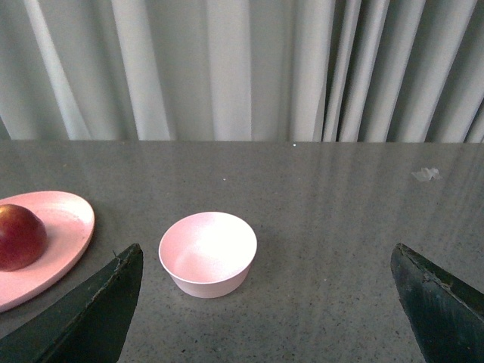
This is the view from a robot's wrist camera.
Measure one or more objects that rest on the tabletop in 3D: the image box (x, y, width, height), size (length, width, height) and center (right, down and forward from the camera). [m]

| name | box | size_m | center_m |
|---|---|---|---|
| pink bowl | [159, 212, 98, 86] | [0.115, 0.115, 0.041] | [-0.042, 0.095, 0.388] |

